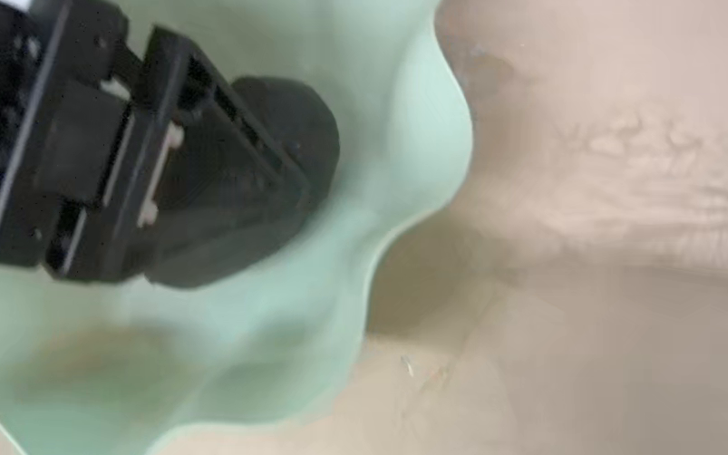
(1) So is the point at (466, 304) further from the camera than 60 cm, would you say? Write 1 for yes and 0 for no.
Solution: 0
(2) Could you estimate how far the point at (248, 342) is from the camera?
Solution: 25.2 cm
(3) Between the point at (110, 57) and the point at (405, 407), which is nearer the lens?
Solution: the point at (110, 57)
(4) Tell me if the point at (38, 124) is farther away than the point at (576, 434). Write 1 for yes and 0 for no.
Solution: 0
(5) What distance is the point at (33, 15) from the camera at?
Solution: 15.3 cm
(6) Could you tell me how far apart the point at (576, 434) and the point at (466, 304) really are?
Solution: 5.6 cm
